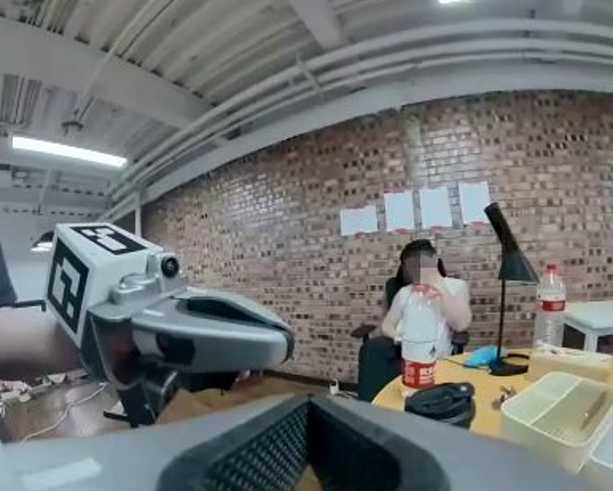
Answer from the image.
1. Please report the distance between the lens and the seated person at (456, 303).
1.12 metres
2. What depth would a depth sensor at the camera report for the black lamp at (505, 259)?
0.60 metres
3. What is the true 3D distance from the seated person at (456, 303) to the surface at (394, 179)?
1.03 metres
